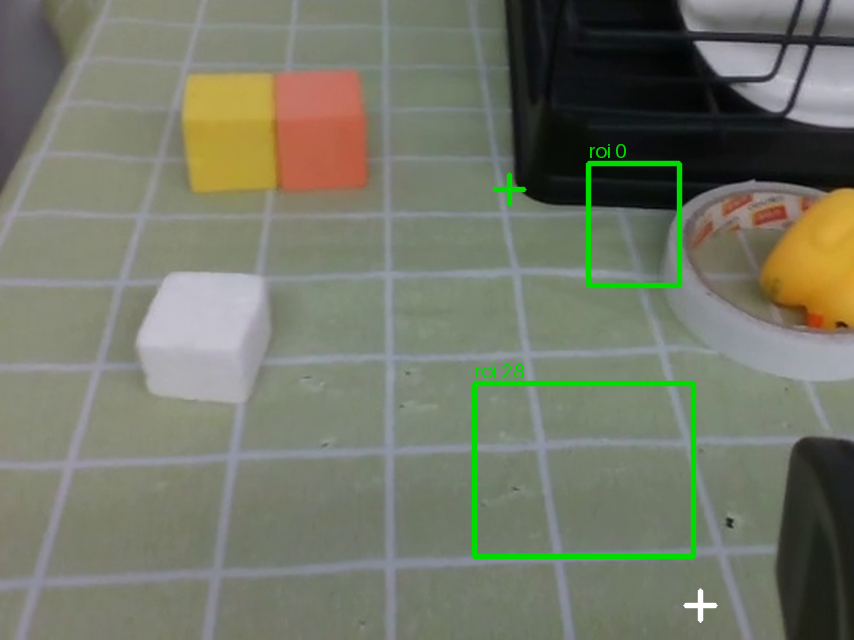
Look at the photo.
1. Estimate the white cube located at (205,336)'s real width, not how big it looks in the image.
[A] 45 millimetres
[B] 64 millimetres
A
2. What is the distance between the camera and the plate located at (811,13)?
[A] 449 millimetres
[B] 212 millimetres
A
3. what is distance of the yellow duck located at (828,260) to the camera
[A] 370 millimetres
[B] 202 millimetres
A
